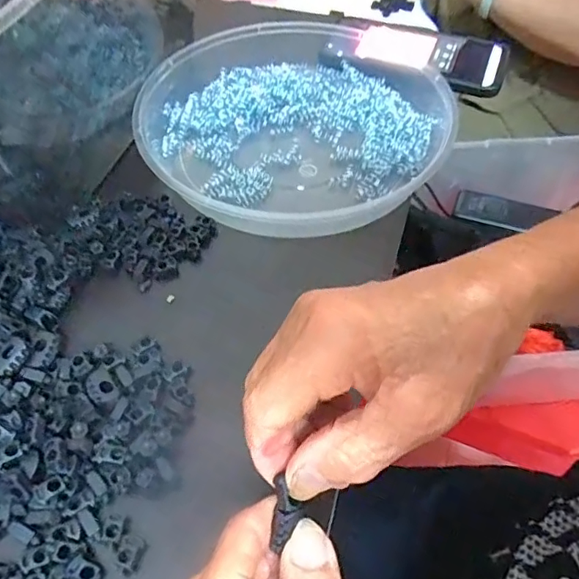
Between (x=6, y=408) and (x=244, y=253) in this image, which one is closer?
(x=6, y=408)

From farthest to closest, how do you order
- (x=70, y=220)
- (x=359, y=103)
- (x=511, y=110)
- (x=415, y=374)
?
(x=511, y=110) > (x=359, y=103) > (x=70, y=220) > (x=415, y=374)

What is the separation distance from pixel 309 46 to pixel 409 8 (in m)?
0.378

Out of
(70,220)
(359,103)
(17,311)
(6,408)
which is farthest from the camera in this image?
(359,103)

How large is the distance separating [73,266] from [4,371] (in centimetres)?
8.4

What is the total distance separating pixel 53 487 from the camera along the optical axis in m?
0.244

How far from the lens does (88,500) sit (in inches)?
9.70

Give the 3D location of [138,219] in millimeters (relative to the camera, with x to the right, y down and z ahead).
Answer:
(-104, -48, 355)

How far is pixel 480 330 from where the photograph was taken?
0.182 metres

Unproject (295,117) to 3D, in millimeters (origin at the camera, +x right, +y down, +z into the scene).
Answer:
(5, -141, 423)

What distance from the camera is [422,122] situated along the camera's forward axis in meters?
0.401

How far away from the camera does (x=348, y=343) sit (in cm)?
17.0

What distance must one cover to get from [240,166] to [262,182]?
24 millimetres

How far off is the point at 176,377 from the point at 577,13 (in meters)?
0.640

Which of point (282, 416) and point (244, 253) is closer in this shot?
point (282, 416)

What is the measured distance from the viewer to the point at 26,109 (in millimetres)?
297

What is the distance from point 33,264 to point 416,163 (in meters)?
0.271

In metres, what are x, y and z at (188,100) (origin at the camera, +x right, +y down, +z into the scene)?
(-0.085, -0.159, 0.432)

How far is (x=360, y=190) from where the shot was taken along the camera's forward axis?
37.3cm

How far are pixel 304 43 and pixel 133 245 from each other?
25.2 cm

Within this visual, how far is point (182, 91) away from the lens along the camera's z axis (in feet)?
1.425

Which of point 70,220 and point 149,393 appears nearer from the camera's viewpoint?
point 149,393

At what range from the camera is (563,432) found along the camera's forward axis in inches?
22.12
